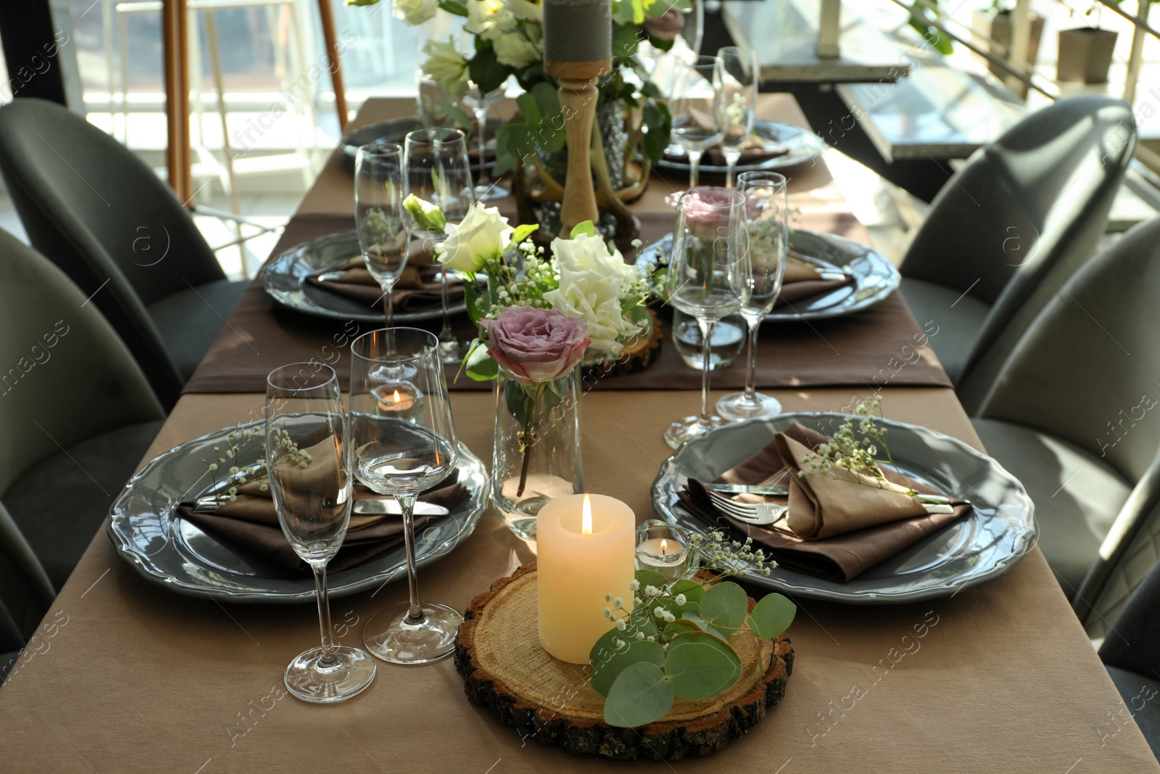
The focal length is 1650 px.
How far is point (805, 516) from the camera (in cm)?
129.8
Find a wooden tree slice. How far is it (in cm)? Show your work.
Pixel: (573, 698)
Opposite edges: (455, 655), (759, 719)
Span in pixels = √((759 − 455)² + (719 − 655)²) = 311 px
Physical span ≈ 21.4 cm
Depth = focal length × physical span ÷ span in pixels = 1650 × 21.4 ÷ 311 = 113.5 cm
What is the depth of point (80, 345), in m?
1.878
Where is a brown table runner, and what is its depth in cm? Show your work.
Pixel: (782, 346)
Opposite edges: (220, 334), (927, 340)
Span in pixels = √((927 − 220)² + (340 − 334)²) = 707 px
Physical span ≈ 72.3 cm
Depth = focal length × physical span ÷ span in pixels = 1650 × 72.3 ÷ 707 = 168.7 cm
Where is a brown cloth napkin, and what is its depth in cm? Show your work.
Pixel: (846, 514)
Opposite edges: (688, 484), (957, 519)
Span in pixels = √((957 − 688)² + (519 − 484)²) = 271 px
Physical span ≈ 21.3 cm
Depth = focal length × physical span ÷ span in pixels = 1650 × 21.3 ÷ 271 = 129.7 cm
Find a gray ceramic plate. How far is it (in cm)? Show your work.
Pixel: (920, 462)
Opposite edges: (663, 469), (1032, 539)
Span in pixels = √((1032 − 663)² + (539 − 469)²) = 376 px
Physical span ≈ 30.2 cm
Depth = focal length × physical span ÷ span in pixels = 1650 × 30.2 ÷ 376 = 132.5 cm
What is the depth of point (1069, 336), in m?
1.862
